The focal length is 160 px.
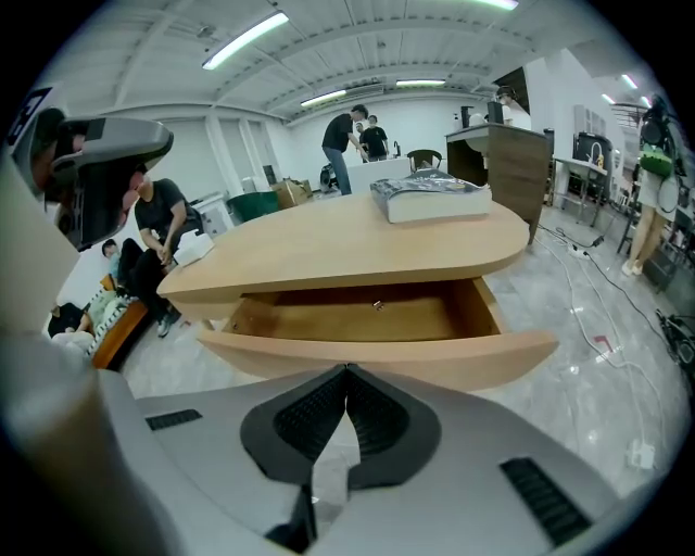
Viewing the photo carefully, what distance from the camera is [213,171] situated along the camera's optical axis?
2.209 m

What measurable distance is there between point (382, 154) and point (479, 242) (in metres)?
3.732

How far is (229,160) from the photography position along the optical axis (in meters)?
2.372

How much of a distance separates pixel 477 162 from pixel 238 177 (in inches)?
157.93

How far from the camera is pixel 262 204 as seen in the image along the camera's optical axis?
2.589m

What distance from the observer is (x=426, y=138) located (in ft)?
11.358

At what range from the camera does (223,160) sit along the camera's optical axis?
7.388ft

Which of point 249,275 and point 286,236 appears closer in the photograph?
point 249,275

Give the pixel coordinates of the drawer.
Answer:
(369, 351)

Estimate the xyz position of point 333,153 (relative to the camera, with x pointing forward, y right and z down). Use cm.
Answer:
(202.6, -20.1, -188.3)

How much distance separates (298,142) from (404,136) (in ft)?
10.334

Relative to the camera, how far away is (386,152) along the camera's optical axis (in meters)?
2.805

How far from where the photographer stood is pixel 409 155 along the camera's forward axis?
187.5 centimetres

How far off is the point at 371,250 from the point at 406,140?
18.048 ft

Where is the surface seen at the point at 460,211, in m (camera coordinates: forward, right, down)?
(0.215, 0.178, -0.112)

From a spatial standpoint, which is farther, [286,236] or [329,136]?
[329,136]

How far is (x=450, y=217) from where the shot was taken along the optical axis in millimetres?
218

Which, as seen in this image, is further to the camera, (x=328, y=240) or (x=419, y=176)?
(x=419, y=176)
